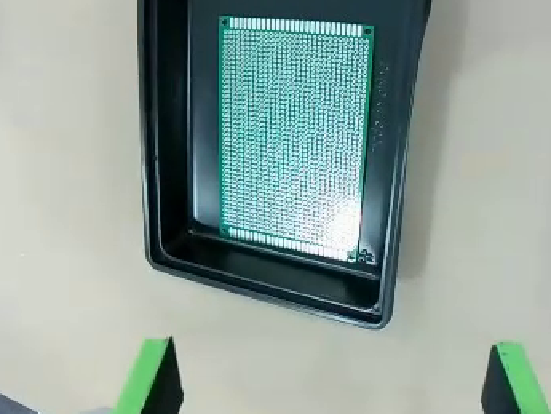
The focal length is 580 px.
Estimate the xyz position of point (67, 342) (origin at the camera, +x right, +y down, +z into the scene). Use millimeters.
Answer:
(-163, 105, 418)

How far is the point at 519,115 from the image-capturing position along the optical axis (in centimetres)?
23.4

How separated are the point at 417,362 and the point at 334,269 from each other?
0.070m

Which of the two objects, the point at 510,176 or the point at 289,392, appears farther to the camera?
the point at 289,392

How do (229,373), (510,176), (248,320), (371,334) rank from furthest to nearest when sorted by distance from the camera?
(229,373)
(248,320)
(371,334)
(510,176)

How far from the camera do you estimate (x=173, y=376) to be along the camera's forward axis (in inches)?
5.35

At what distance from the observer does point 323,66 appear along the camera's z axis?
26.3 centimetres

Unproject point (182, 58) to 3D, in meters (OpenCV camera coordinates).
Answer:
(-0.049, -0.076, 0.287)

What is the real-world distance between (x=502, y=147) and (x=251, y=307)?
16.9cm

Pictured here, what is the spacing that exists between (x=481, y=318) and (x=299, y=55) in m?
0.160

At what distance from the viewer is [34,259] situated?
1.317 feet

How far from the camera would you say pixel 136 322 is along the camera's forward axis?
1.232 ft

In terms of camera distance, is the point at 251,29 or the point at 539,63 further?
the point at 251,29

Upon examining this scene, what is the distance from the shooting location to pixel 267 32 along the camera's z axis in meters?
0.269

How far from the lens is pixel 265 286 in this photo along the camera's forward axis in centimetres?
28.8

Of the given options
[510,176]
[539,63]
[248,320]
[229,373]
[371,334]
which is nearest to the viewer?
[539,63]

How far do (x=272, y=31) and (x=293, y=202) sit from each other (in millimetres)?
87

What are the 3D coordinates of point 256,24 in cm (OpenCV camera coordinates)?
(-1.0, -8.9, 27.0)

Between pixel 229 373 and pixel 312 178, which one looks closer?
pixel 312 178

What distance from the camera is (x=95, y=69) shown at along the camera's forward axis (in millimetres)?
320

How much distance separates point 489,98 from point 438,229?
0.225ft

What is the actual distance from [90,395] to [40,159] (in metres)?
0.196

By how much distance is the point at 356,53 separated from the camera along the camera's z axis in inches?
10.00
